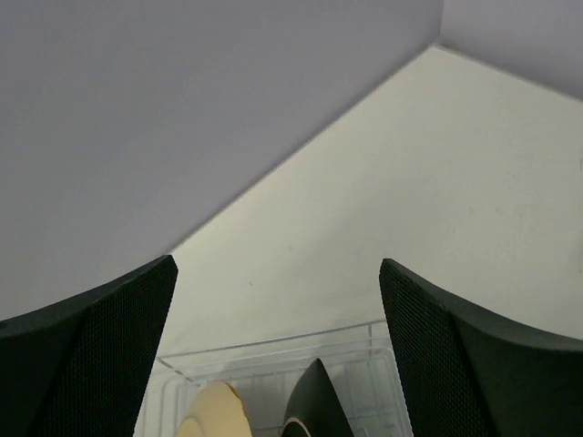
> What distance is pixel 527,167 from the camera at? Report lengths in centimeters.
52.4
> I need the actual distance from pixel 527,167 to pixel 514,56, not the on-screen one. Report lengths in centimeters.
25.0
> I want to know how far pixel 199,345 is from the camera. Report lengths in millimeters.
493
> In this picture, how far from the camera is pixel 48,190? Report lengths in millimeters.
406
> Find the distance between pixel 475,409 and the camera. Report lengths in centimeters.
7.1
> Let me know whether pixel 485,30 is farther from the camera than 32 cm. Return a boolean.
True
